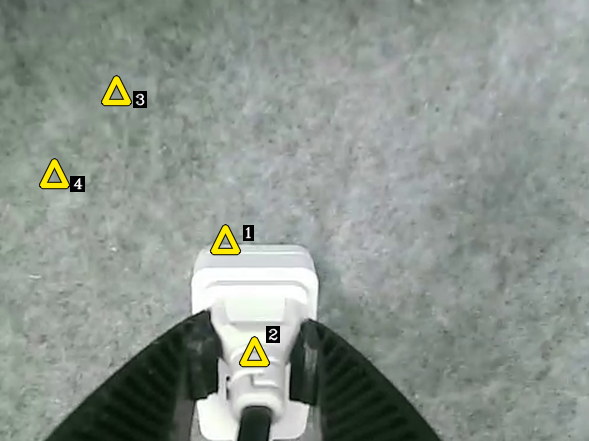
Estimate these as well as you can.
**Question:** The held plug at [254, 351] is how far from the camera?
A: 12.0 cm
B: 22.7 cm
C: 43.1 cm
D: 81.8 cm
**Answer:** A

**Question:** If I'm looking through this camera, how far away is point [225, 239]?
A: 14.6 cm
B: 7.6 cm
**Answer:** A

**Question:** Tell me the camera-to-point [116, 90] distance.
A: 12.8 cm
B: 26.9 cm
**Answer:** A

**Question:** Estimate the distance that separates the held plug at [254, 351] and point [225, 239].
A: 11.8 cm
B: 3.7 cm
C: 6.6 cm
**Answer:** B

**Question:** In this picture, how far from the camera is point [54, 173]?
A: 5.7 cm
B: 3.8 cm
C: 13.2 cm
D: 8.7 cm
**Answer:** C

